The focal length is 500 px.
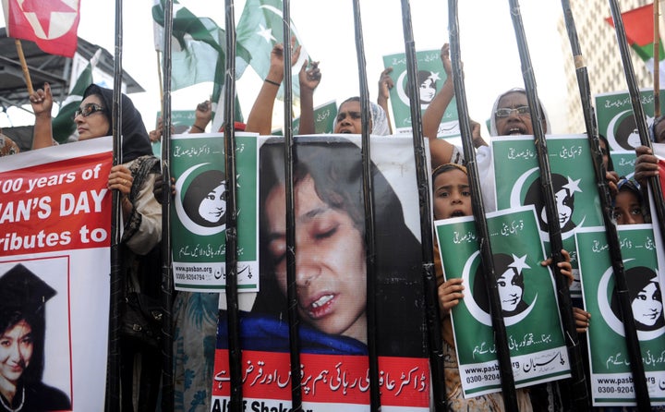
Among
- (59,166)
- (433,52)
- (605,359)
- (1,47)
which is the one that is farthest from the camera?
(1,47)

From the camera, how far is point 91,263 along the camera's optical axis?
62.7 inches

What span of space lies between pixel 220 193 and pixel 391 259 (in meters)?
0.58

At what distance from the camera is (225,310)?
1474 mm

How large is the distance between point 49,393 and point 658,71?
2.82 meters

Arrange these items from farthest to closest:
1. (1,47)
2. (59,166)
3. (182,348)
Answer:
(1,47) → (182,348) → (59,166)

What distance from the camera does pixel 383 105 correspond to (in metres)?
3.67

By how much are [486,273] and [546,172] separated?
342 mm

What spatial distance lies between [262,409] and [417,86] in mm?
1023

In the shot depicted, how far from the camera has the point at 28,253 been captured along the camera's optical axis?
1642mm

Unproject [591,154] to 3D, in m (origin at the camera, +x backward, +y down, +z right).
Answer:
(-1.51, -0.16, 0.79)

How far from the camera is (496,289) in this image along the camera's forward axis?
1347mm

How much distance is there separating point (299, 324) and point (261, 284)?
0.54 ft

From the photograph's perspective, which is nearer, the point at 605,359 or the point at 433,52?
the point at 605,359

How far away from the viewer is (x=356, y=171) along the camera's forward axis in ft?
4.96

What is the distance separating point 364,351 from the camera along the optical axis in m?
1.40

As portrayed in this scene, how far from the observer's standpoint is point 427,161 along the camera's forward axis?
1466 millimetres

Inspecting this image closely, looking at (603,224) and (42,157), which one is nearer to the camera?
(603,224)

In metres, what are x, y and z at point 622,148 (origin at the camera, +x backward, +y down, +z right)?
(-2.62, -0.30, 1.52)

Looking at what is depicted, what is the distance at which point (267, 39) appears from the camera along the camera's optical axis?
3104mm

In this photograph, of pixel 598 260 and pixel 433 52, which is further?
pixel 433 52

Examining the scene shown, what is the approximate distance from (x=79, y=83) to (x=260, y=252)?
257cm

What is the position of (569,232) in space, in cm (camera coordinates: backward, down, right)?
(-154, 8, 73)
